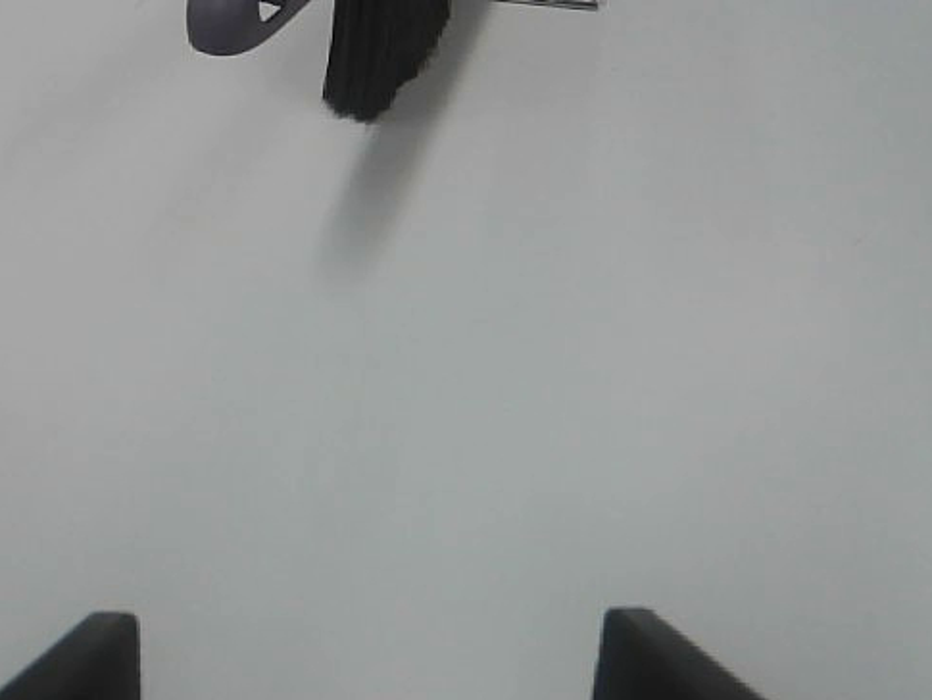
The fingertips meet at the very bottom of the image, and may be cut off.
The separation between the fingertips and the grey brush handle located at (231,33) measures 30.8 cm.
